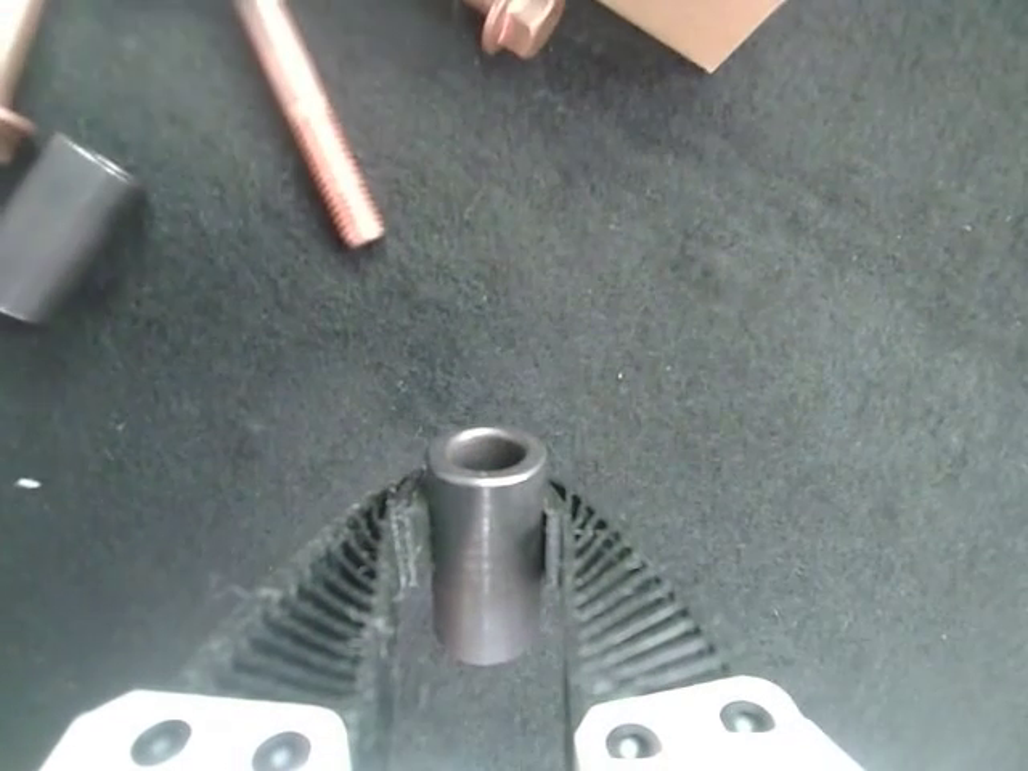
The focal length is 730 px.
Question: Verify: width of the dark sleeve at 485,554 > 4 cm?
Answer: No

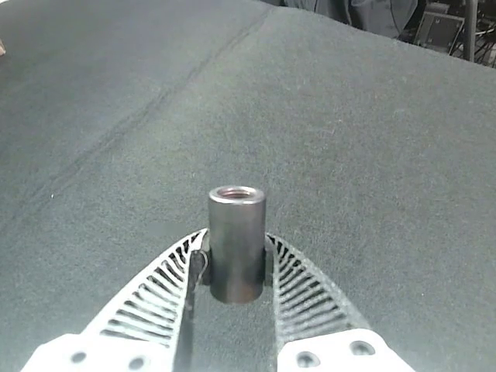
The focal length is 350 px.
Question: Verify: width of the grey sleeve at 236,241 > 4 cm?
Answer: No

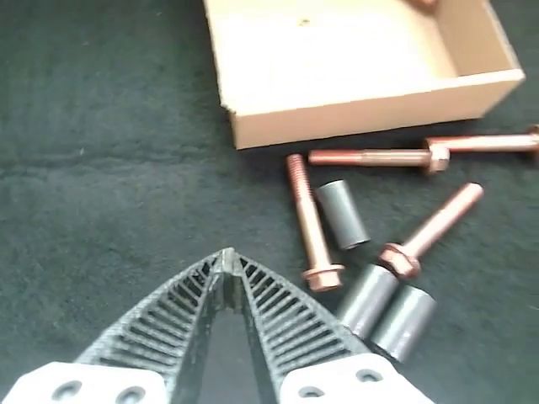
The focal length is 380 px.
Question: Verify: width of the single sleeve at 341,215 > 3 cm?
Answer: No

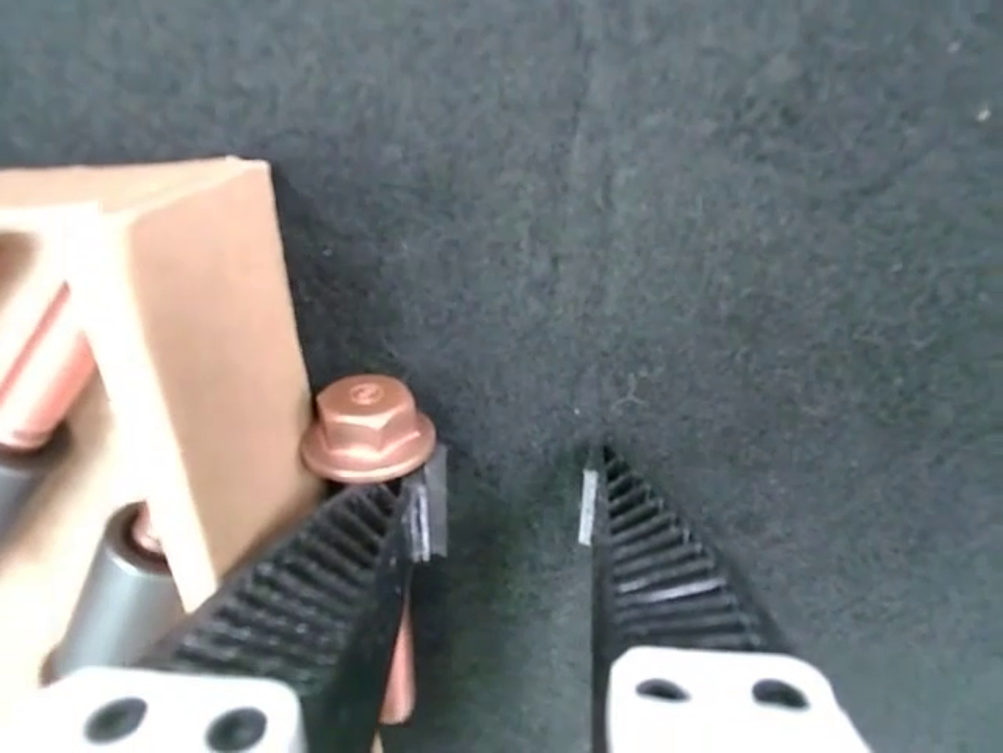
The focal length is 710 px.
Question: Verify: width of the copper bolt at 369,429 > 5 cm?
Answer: No

